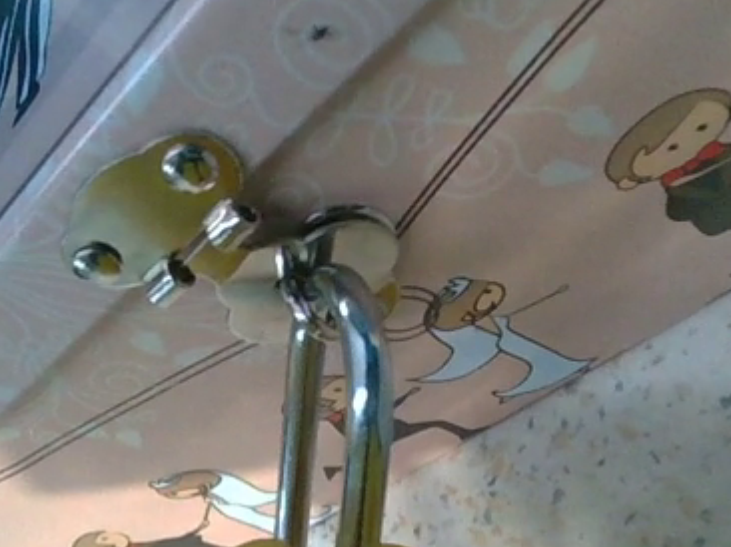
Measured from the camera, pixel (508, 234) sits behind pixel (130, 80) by 26 millimetres.
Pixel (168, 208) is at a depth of 74 millimetres.
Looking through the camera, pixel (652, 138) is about 84 millimetres away.
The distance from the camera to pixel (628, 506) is 110 millimetres.
